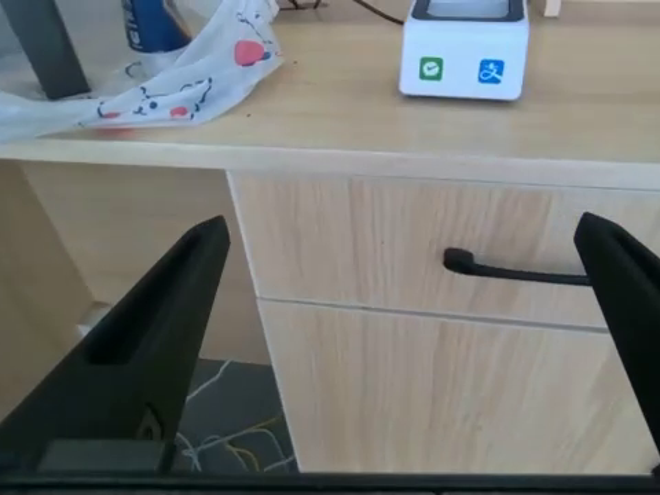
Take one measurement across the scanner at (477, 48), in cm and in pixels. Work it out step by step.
True size ≈ 9.4 cm
Endpoints: (402, 44), (527, 51)
Size in the image = √((527 − 402)² + (51 − 44)²) = 125 px
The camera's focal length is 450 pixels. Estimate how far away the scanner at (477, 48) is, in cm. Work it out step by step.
Depth = focal length × true size ÷ size in the image = 450 × 9.4 ÷ 125 = 33.8 cm
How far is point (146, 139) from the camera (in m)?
0.319
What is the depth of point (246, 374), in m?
1.238
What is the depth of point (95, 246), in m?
1.087
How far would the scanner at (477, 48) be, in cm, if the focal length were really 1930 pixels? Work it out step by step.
Depth = focal length × true size ÷ size in the image = 1930 × 9.4 ÷ 125 = 145.1 cm
